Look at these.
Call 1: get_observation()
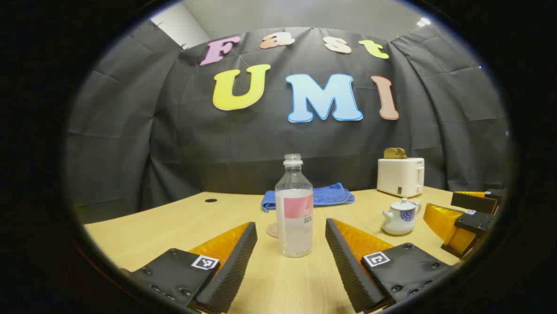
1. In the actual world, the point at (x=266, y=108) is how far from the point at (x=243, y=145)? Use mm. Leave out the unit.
231
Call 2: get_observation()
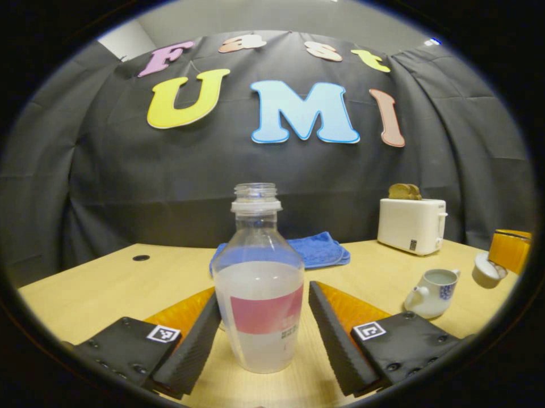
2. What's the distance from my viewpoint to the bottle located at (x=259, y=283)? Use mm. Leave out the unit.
93
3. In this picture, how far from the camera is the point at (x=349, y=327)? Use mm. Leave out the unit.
72
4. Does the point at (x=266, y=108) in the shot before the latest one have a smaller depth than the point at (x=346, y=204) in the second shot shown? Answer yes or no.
no
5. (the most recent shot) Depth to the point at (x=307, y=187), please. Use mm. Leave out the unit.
557
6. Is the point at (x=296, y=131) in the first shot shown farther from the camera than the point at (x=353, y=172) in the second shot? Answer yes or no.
yes
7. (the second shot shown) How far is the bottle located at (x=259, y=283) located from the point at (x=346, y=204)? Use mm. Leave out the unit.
549
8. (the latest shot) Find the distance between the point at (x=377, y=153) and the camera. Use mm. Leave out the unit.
585
